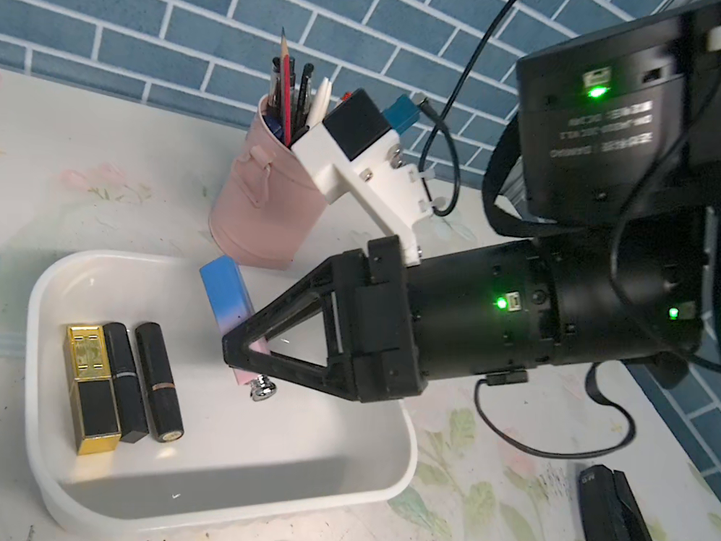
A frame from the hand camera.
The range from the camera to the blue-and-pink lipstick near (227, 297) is 242mm.
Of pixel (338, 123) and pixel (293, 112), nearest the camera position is pixel (338, 123).
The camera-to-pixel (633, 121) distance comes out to 178mm.
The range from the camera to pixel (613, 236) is 190mm.
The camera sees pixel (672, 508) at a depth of 611mm.
